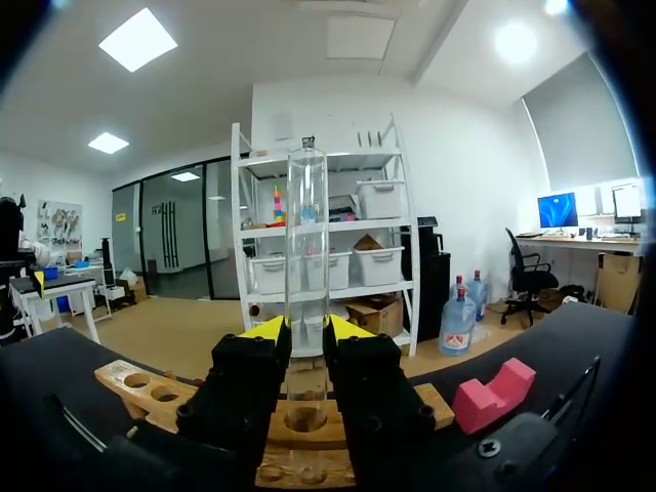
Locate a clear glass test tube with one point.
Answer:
[306,237]

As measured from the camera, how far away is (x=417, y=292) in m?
1.29

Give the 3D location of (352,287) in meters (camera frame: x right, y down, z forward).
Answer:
(0.236, 0.302, 1.306)

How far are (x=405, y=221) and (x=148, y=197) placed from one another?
4.20m

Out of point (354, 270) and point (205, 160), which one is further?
point (205, 160)

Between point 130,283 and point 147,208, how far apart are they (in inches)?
55.86

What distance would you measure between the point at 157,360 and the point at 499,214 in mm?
3603

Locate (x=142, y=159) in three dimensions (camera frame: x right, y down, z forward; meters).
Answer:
(-3.303, -1.537, 3.010)

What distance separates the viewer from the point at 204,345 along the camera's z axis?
5.423ft

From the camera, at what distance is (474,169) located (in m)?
1.70

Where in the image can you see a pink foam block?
(492, 395)

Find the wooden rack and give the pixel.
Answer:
[145,390]

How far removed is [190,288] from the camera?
10.371ft

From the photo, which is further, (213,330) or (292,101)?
(213,330)

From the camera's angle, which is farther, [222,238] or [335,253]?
[222,238]

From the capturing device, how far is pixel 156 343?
5.020 ft

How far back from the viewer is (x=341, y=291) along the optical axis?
4.224 ft

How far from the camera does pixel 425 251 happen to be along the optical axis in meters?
1.58

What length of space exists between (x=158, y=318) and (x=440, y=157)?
3768 mm

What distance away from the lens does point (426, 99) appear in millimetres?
1695
